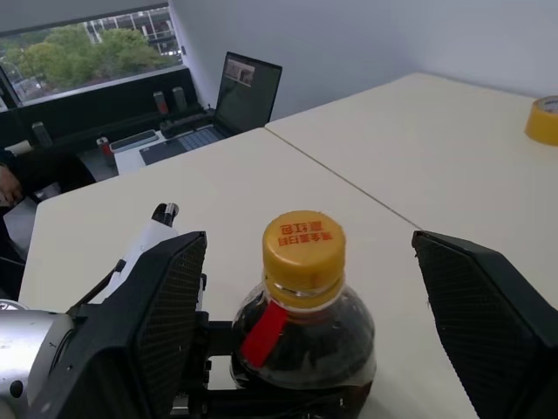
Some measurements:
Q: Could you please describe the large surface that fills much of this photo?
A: It is a pale, smooth tabletop with a visible seam across it.
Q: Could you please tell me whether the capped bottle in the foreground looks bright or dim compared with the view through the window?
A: The bottle looks dimmer than the bright view outside the window.
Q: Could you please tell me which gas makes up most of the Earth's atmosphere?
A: Nitrogen
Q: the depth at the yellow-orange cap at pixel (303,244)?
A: 10.3 cm.
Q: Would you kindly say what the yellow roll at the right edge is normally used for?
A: Sticking or sealing things
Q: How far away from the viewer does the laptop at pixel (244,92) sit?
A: 91.2 cm.
